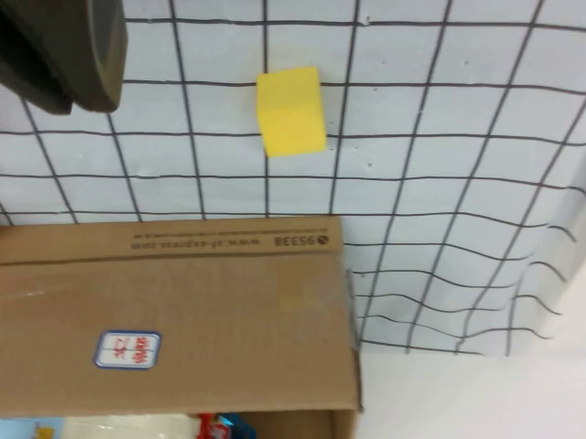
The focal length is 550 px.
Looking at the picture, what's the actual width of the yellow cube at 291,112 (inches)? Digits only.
1.5
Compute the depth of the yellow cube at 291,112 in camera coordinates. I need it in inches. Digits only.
12.2
